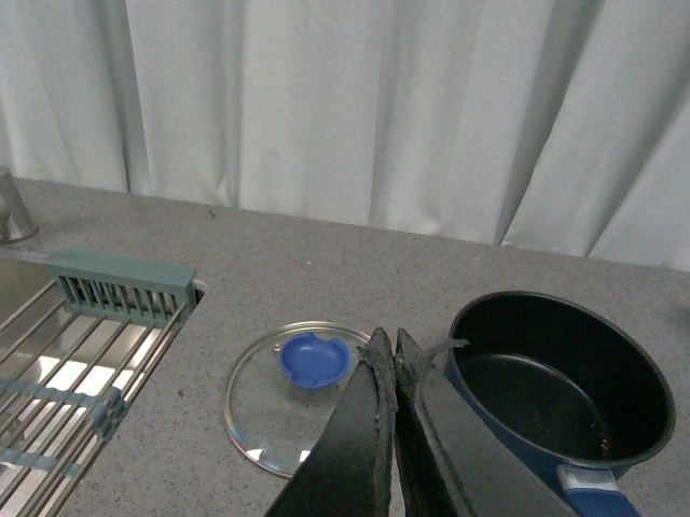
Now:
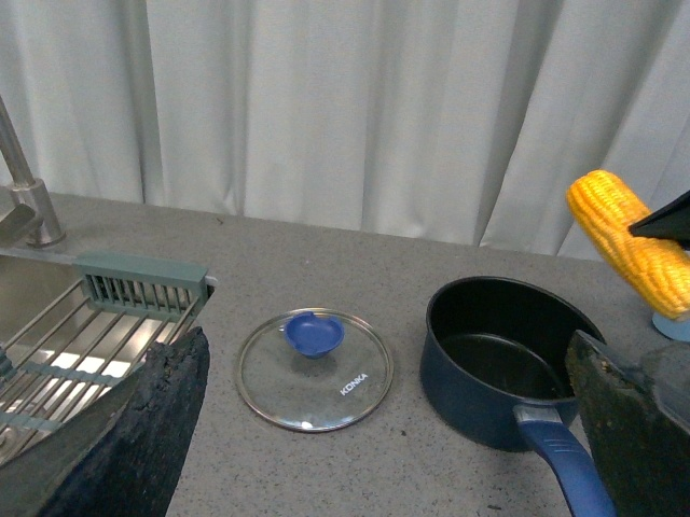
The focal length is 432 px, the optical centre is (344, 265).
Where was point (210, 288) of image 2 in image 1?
[199, 292]
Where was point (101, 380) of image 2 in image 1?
[74, 399]
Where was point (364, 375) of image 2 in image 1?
hidden
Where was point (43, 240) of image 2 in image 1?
[12, 236]
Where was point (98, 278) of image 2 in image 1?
[74, 280]
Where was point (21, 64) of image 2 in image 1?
out of view
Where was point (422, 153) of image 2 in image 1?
[440, 140]
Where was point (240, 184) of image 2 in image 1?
[235, 173]
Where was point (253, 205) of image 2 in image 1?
[249, 196]
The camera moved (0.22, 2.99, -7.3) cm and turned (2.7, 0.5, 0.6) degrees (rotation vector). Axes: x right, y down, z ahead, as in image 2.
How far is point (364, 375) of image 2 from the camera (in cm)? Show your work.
Same point in image 1: hidden, so can't triangulate
Depth ~ 46.2 cm
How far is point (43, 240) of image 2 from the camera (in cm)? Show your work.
Same point in image 1: (12, 236)
Lens distortion: small
Without the rotation = (12, 236) rotated by (-2.7, -0.5, -0.6) degrees = (6, 260)
Disparity in x = 6 - 43 = -37 px
Pixels from centre = 6 - 344 = -338 px
Depth = (focal length * move right - pixels from centre * move ahead) / disparity = (432 * 0.22 - (-338) * (-7.3)) / (-37) = (95.04 - 2467.4) / (-37) = -2372.36 / (-37) = 64.1 cm
